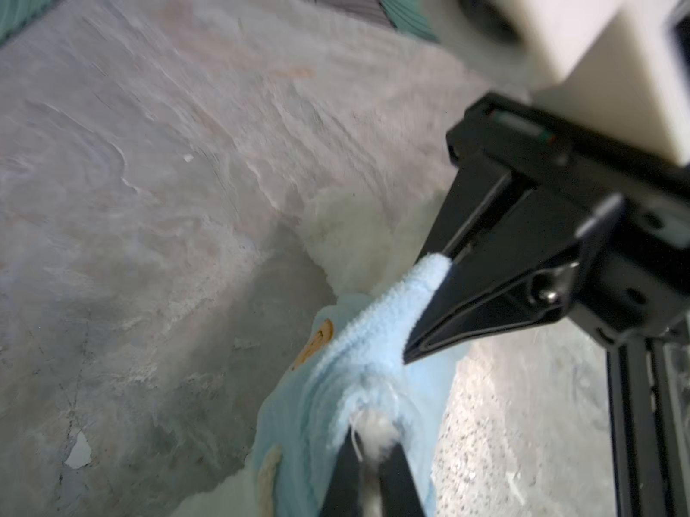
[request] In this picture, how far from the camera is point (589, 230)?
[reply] 8.0 cm.
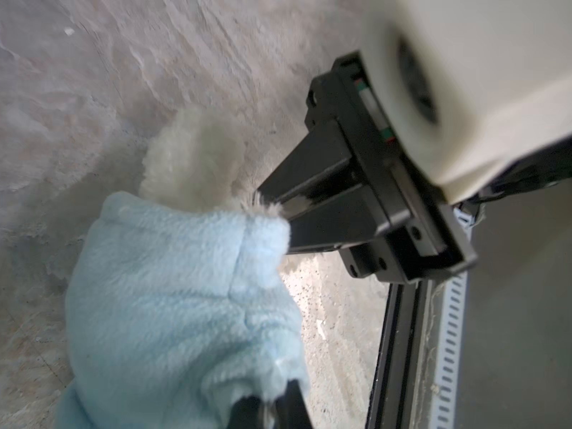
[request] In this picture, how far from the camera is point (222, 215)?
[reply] 8.5 cm.
